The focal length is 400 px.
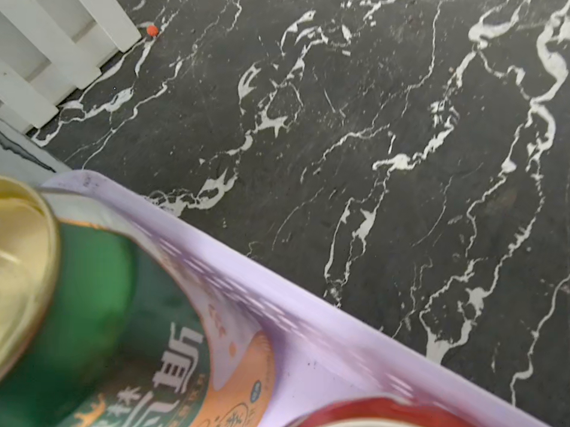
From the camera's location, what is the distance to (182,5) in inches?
13.60

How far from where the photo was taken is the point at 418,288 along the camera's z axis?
181 mm

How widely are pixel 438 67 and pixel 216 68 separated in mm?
148

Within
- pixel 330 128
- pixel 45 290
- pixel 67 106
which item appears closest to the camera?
pixel 45 290

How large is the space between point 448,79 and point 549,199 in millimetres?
93

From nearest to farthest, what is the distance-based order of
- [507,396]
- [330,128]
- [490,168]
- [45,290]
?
1. [45,290]
2. [507,396]
3. [490,168]
4. [330,128]

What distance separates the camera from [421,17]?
26.3 centimetres

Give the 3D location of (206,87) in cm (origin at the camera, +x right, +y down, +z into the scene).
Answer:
(-4.6, -7.5, 29.4)

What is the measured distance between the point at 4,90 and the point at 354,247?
0.255 meters

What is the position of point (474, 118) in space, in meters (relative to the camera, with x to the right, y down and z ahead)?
(0.106, -0.050, 0.214)

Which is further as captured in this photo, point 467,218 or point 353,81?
point 353,81

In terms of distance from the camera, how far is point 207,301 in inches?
5.49

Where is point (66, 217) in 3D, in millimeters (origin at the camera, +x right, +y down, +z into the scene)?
(-50, 2, 113)

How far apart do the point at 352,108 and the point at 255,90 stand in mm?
67

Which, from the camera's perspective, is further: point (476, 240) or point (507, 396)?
point (476, 240)

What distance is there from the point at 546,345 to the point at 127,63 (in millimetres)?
320

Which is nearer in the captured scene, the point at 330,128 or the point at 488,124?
the point at 488,124

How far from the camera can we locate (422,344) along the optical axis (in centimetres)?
16.9

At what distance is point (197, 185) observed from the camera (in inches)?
10.11

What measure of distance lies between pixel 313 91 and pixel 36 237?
18.8 centimetres

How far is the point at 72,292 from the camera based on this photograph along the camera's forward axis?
104 mm

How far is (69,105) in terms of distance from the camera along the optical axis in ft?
1.087

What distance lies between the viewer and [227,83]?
0.952 feet
